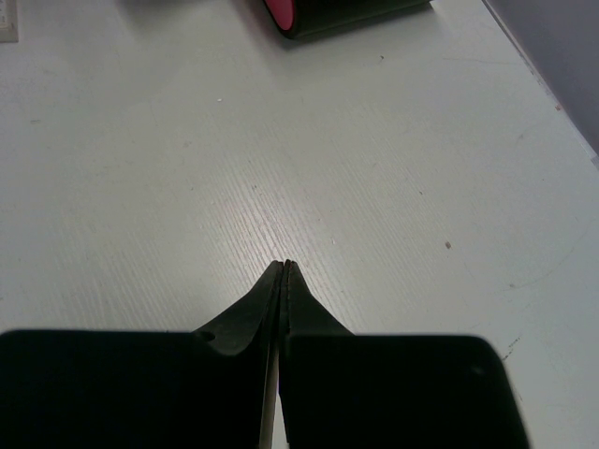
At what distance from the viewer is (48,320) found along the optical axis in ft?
0.871

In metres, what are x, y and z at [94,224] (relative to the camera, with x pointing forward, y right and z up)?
(0.289, -0.162, 0.004)

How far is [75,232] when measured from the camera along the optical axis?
284mm

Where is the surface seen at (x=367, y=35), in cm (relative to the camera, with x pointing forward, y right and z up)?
(39.1, 7.3, 21.0)

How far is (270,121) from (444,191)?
18.2cm

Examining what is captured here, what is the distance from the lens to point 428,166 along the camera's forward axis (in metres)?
0.363

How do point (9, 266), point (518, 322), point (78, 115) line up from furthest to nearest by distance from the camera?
point (518, 322) → point (78, 115) → point (9, 266)

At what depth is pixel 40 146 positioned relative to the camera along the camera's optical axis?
0.296 meters

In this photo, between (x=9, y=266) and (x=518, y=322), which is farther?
(x=518, y=322)

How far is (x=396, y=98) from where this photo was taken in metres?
0.376

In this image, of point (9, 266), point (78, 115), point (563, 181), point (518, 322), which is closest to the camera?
point (9, 266)

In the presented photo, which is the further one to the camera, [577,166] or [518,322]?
[577,166]

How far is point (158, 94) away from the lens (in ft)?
1.075

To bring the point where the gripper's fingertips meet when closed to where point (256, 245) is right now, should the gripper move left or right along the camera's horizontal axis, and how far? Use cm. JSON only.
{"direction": "left", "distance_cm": 3.0}

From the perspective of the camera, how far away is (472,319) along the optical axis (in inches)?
12.97

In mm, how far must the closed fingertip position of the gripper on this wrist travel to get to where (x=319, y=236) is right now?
174

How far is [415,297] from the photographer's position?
0.324 m

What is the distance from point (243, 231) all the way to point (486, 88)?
0.315 m

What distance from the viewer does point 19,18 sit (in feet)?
1.053

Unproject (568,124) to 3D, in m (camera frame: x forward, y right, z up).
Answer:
(0.415, 0.308, 0.121)

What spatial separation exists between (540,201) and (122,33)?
44.5 centimetres

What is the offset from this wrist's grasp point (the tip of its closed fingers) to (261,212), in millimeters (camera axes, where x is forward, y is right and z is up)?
(168, -27, 31)

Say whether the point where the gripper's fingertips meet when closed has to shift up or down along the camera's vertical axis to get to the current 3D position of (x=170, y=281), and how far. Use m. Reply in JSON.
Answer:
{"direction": "down", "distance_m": 0.024}

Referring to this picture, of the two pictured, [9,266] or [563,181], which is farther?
[563,181]

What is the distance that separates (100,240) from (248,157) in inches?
5.48

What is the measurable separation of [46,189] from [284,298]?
0.904 ft

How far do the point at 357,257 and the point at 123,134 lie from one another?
0.752ft
